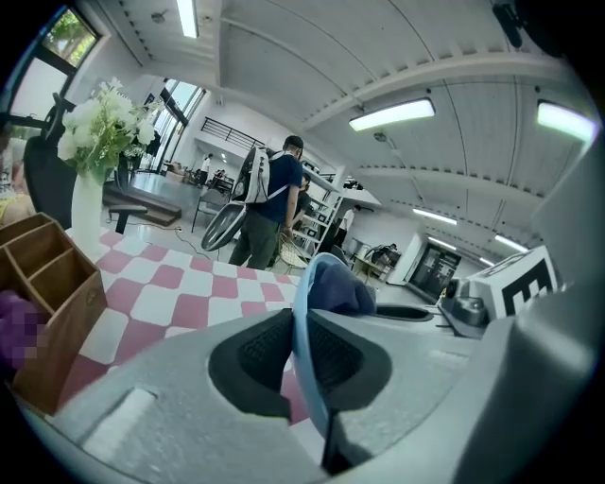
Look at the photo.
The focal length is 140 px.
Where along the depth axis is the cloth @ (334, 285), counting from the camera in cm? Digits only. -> 13
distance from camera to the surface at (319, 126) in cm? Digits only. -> 243
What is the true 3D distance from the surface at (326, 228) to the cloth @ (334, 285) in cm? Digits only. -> 316
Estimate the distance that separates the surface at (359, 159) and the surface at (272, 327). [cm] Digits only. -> 395
